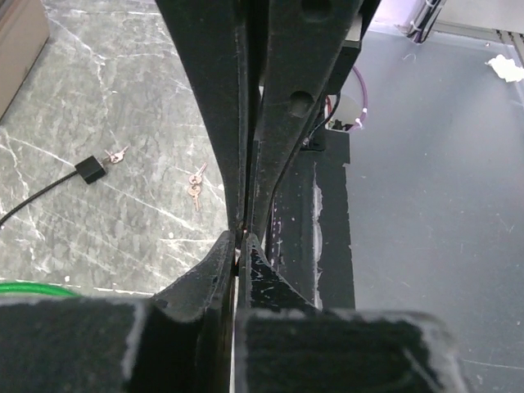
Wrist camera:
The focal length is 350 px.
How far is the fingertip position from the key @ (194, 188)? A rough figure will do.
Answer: Around 40 cm.
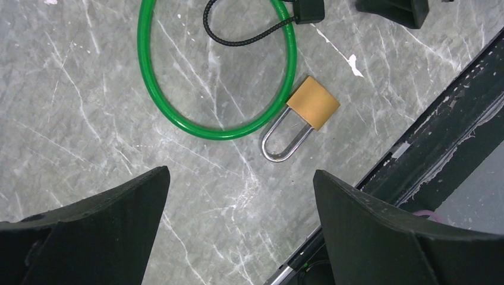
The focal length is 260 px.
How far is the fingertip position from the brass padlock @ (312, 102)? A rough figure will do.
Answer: Around 20 cm.
